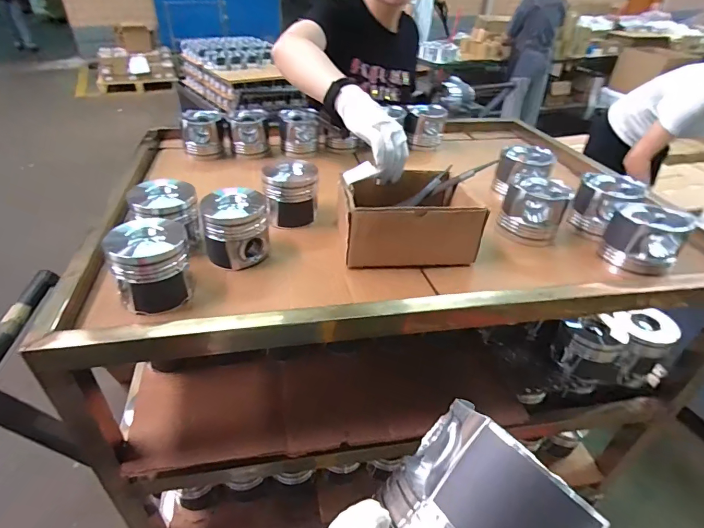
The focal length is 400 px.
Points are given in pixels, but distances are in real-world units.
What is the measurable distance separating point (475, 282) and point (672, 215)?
0.310m

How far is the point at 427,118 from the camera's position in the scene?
0.971 m

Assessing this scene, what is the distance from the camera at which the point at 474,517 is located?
0.700 ft

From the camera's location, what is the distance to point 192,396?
0.640 metres

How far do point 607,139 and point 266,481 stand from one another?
6.103 feet

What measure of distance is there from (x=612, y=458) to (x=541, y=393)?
31.9 centimetres

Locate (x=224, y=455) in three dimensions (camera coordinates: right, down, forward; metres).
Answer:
(-0.184, 0.274, 0.567)

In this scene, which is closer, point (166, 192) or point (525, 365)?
point (166, 192)

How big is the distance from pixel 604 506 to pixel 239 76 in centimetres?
283.5

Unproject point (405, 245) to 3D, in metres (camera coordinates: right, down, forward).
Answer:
(0.077, -0.027, 0.597)

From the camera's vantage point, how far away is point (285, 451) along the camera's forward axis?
58.3 cm

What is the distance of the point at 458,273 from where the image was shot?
0.614m

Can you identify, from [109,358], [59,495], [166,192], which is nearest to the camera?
[109,358]

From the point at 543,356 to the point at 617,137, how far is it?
1404 mm

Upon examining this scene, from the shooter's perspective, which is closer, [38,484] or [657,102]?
[38,484]

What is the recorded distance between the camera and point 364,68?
1037mm

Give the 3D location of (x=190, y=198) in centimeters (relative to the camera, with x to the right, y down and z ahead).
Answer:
(-24.0, -9.8, 58.4)

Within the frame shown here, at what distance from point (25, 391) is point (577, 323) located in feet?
3.230

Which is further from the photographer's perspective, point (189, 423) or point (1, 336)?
point (1, 336)

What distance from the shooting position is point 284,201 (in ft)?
2.205

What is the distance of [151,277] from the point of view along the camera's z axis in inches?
18.72

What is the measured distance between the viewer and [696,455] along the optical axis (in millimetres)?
1467

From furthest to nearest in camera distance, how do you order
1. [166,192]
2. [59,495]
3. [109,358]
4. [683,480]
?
[683,480] → [59,495] → [166,192] → [109,358]
